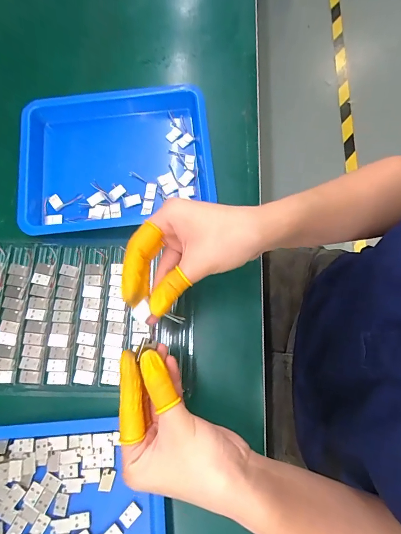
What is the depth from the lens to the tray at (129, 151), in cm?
37.4
